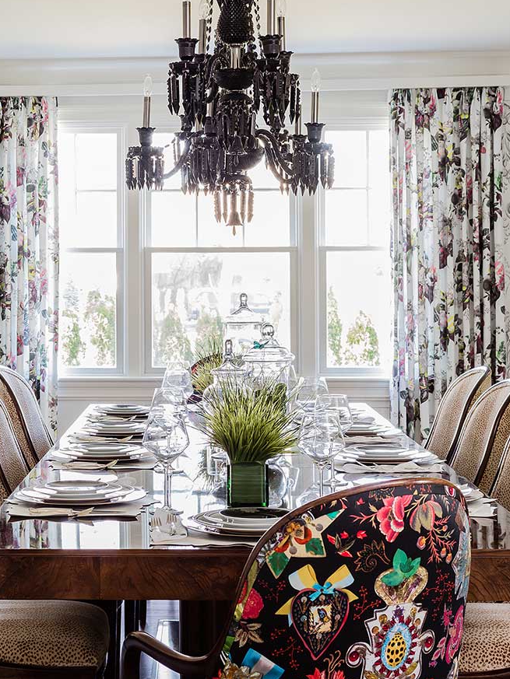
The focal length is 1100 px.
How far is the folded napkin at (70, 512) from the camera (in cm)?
262.1
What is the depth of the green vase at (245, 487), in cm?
263.7
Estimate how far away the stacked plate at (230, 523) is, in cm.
244.9
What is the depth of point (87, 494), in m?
2.78
